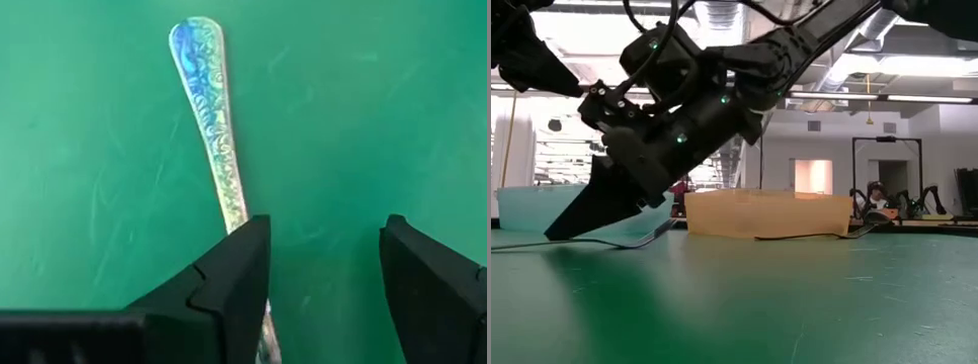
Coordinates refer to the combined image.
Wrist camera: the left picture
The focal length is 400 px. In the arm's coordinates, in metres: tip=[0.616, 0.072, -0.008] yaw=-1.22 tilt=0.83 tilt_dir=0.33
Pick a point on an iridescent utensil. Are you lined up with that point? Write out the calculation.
Iridescent utensil: at (206, 117)
Spot straight below the gripper: (323, 234)
Offset right in the image ≈ -0.034 m
Offset up in the image ≈ 0.033 m
Image right, in the arm's axes = (cos(yaw), sin(yaw)) = (cos(-1.22), sin(-1.22)) = (0.344, -0.939)
Image up, in the arm's axes = (-sin(yaw), cos(yaw)) = (0.939, 0.344)
Move = offset right · image right + offset up · image up = -0.034 · (0.344, -0.939) + 0.033 · (0.939, 0.344) = (0.019, 0.043) m
New position = tip + move = (0.616, 0.072) + (0.019, 0.043) = (0.635, 0.115) m
Distance to move = √(0.019² + 0.043²) = 0.047 m
Lined up (within 0.02 m)? 0.047 ≥ 0.02, so no
